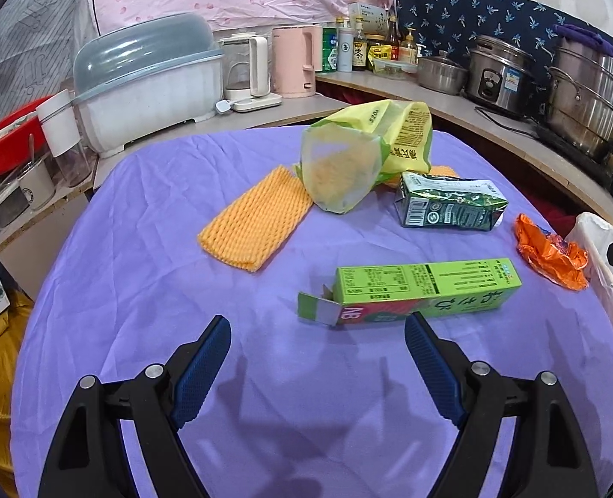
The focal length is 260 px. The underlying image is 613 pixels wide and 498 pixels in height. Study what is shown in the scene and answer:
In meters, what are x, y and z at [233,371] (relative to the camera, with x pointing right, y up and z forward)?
(-0.047, -0.077, 0.150)

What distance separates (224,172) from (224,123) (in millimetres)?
317

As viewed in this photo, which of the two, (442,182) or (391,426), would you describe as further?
(442,182)

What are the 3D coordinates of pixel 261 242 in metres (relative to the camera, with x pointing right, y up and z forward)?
(-0.037, 0.006, 0.213)

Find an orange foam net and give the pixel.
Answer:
(255, 219)

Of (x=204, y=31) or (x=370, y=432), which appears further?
(x=204, y=31)

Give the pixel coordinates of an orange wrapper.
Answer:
(551, 253)

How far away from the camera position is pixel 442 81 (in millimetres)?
660

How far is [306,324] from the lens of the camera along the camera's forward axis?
0.576 feet

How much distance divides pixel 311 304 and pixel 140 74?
58.9cm

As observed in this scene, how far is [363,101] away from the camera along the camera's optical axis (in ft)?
2.26

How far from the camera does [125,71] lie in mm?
381

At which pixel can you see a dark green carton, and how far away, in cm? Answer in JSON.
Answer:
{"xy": [448, 208], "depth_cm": 23.0}

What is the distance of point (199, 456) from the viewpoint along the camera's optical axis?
109 millimetres

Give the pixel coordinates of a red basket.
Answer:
(11,137)

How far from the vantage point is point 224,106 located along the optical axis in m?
0.58

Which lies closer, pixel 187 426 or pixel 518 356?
pixel 187 426

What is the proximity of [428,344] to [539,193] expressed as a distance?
64.1 centimetres

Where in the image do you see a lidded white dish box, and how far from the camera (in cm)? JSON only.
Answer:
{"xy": [153, 90], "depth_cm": 43.5}

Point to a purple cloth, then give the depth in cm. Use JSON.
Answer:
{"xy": [144, 266], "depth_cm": 20.8}

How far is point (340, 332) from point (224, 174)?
0.811 feet

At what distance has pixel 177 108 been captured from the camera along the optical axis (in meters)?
0.51

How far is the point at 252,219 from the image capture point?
0.24 metres
